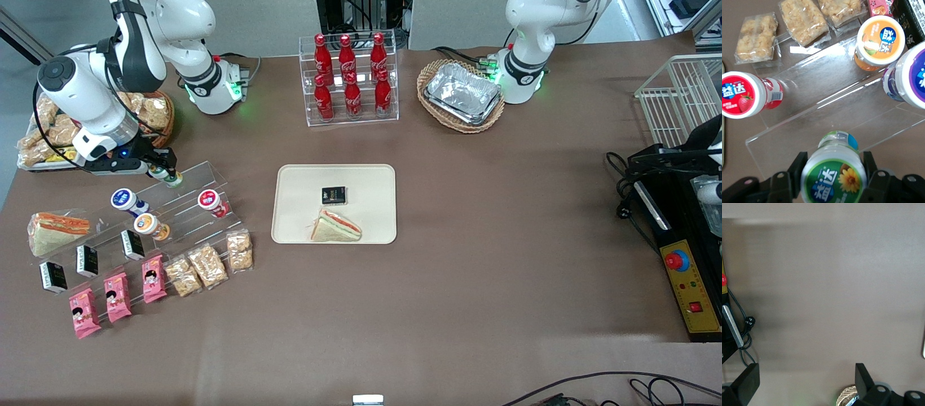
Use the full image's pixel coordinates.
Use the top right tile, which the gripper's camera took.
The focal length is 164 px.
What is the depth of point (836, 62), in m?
0.346
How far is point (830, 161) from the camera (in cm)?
12.7
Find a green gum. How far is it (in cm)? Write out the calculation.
Pixel: (832, 177)
Endpoints: (804, 166), (863, 166)
Span in the image = 863 - 804 = 59 px
True span ≈ 4.7 cm
Depth = focal length * true span / span in the image = 164 * 4.7 / 59 = 13.1 cm
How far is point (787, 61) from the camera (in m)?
0.346
